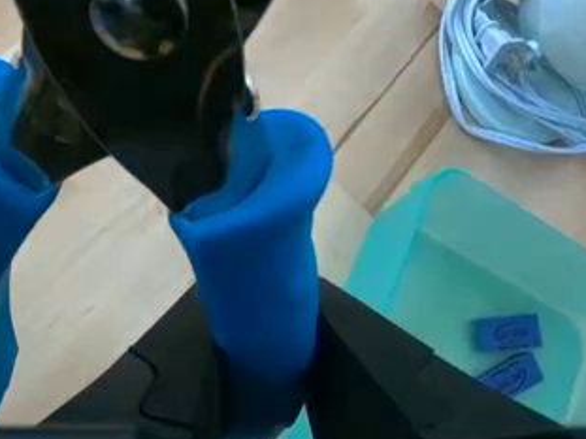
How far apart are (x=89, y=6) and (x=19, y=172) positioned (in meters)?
0.02

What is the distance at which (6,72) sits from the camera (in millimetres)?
67

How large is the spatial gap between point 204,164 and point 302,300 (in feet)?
0.08

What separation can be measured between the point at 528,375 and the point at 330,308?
0.35 meters

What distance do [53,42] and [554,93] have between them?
406 mm

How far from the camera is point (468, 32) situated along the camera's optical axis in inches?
16.13

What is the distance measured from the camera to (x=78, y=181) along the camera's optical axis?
314 mm

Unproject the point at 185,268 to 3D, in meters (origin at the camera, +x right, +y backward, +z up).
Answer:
(-0.059, -0.330, -0.027)

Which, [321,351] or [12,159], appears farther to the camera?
[321,351]

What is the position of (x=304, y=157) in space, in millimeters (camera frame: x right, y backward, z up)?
(1, -73, 7)

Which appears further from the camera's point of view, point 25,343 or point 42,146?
point 25,343

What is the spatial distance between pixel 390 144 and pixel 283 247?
13.15 inches

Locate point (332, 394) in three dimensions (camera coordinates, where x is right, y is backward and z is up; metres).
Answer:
(0.005, -0.084, -0.023)

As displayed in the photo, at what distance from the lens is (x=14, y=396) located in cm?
28.3

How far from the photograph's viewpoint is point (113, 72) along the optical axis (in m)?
0.06

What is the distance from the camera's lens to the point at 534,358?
0.41 m

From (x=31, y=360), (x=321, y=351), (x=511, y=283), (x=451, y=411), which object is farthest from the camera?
(x=511, y=283)

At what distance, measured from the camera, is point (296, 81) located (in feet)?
1.24

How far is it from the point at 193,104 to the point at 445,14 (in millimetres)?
391

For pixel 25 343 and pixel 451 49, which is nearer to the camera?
pixel 25 343

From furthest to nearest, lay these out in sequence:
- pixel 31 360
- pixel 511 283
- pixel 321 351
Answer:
1. pixel 511 283
2. pixel 31 360
3. pixel 321 351

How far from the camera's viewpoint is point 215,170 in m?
0.07

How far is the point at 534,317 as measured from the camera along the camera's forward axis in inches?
16.37
